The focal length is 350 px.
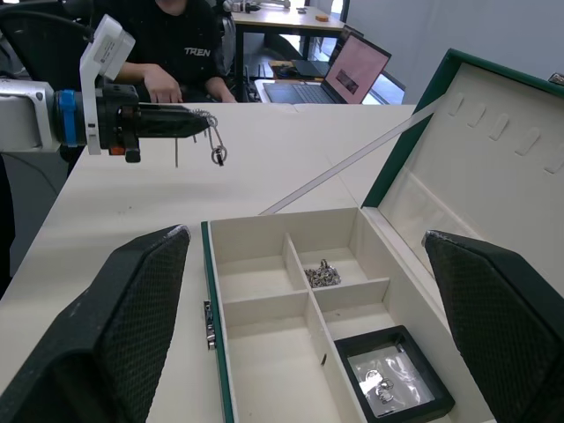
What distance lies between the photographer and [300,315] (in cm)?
31.2

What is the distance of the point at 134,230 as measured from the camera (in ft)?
1.30

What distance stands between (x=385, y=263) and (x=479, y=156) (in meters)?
0.12

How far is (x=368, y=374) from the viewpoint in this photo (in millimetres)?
272

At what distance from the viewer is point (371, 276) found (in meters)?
0.35

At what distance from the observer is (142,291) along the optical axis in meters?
0.07

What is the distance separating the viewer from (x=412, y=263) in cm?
31.1

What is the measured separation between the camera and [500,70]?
0.868 ft

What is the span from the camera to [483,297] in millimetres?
76

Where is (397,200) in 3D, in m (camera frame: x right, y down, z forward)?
(0.118, -0.011, 0.351)

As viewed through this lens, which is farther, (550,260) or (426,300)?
(426,300)

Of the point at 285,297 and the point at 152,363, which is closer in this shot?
the point at 152,363

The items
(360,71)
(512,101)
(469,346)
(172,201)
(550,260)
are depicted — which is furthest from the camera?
(360,71)

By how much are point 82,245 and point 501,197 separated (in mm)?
401

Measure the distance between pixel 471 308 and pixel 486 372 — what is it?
0.045 ft

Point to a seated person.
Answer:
(177,43)

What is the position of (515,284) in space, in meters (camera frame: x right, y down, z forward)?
(0.047, 0.015, 0.068)

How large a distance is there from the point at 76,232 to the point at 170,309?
0.36m
